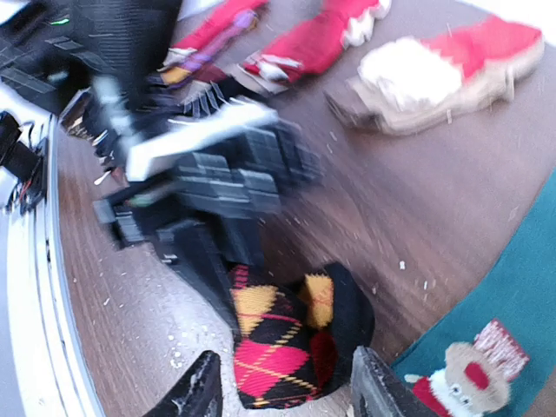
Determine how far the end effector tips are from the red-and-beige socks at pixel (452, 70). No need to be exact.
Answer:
~29 cm
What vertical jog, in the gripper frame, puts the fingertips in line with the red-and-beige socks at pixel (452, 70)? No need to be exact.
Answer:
up by 12 cm
